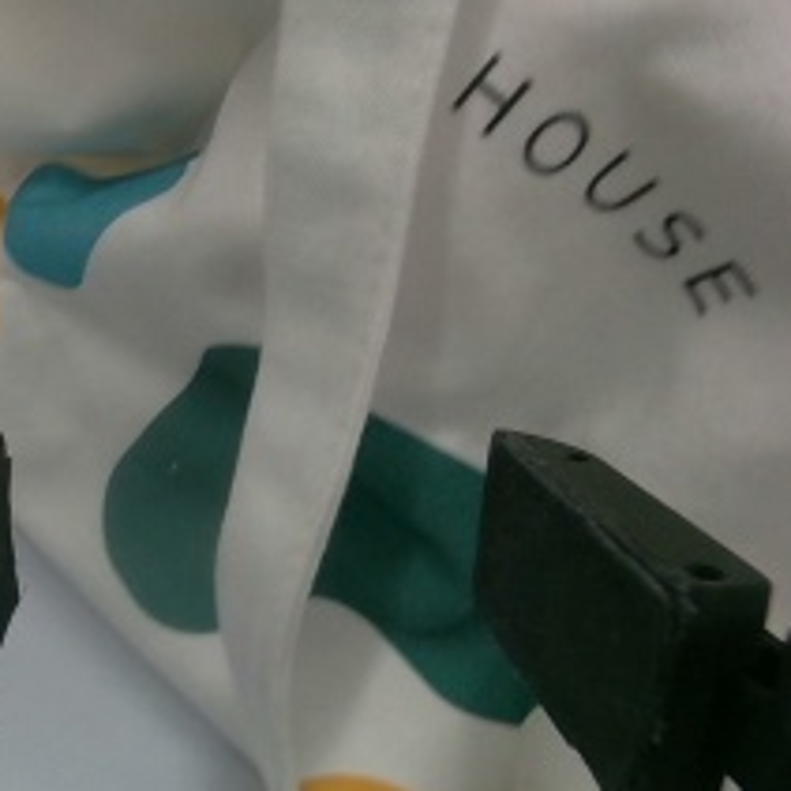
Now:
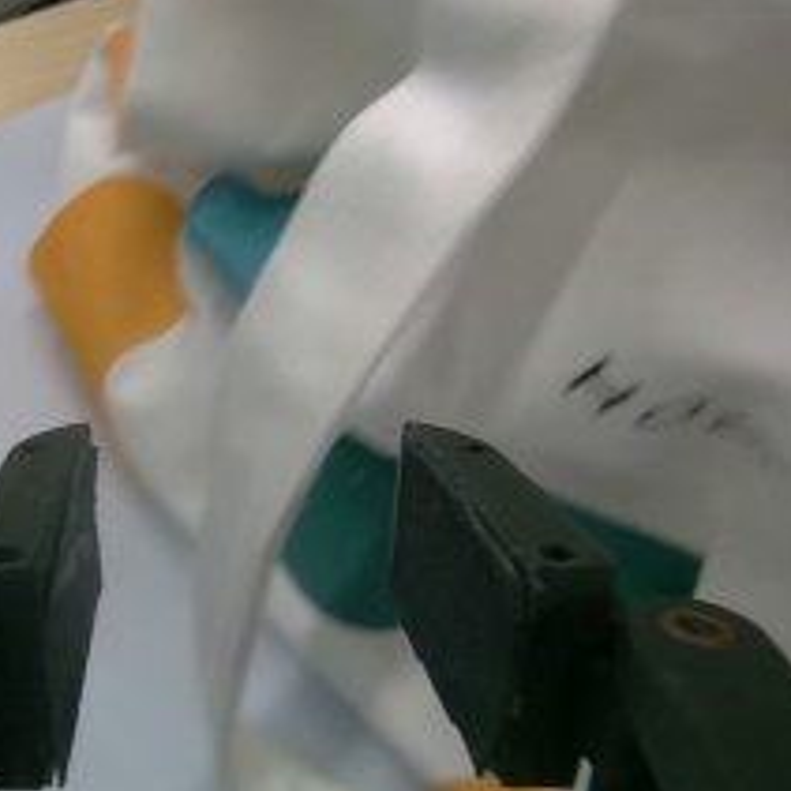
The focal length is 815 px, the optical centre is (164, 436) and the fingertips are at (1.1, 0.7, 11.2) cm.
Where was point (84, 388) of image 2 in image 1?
out of view
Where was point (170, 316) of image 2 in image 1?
out of view
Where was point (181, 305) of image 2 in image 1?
out of view
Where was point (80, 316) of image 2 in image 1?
out of view
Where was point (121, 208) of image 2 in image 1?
out of view
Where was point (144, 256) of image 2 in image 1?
out of view
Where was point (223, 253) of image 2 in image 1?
[43, 241]
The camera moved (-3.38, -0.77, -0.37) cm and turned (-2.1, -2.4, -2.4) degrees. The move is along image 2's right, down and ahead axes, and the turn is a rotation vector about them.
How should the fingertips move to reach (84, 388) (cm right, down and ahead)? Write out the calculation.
Match in image 1: out of view, so can't triangulate
Depth by eye ≈ 27.6 cm
Right of the camera = (x − centre x) × depth / focal length = (84 − 164) × 27.6 / 815 = -2.7 cm
Down from the camera = (y − centre y) × depth / focal length = (388 − 436) × 27.6 / 815 = -1.6 cm
Offset = (right, down, depth) − fingertips = (-2.7, -1.6, 27.6) − (1.1, 0.7, 11.2) = (-3.8, -2.3, 16.4) cm
Between the fingers? no
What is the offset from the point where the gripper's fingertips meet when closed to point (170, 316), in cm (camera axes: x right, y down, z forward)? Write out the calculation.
Match in image 1: out of view, so can't triangulate
Depth by eye ≈ 23.6 cm
Right of the camera = (x − centre x) × depth / focal length = (170 − 164) × 23.6 / 815 = 0.2 cm
Down from the camera = (y − centre y) × depth / focal length = (316 − 436) × 23.6 / 815 = -3.5 cm
Offset = (right, down, depth) − fingertips = (0.2, -3.5, 23.6) − (1.1, 0.7, 11.2) = (-0.9, -4.2, 12.4) cm
Between the fingers? no
